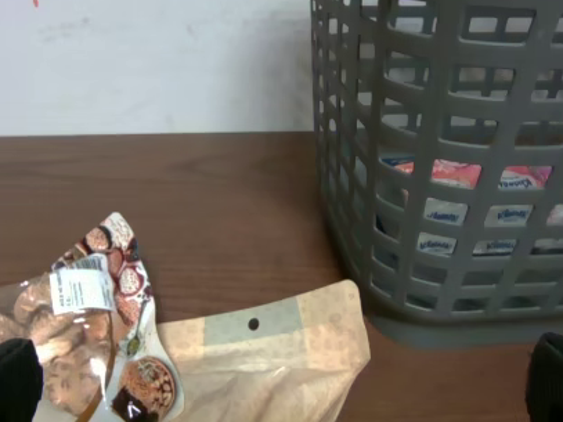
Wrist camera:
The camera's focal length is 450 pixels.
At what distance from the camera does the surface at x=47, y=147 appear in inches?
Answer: 21.9
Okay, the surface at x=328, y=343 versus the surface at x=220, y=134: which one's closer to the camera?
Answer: surface at x=328, y=343
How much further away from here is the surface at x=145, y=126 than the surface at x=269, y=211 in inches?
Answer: 5.6
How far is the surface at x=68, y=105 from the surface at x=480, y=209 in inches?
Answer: 20.7
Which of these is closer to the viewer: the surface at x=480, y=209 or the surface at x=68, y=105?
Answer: surface at x=480, y=209
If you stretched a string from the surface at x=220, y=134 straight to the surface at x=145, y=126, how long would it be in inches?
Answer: 4.0
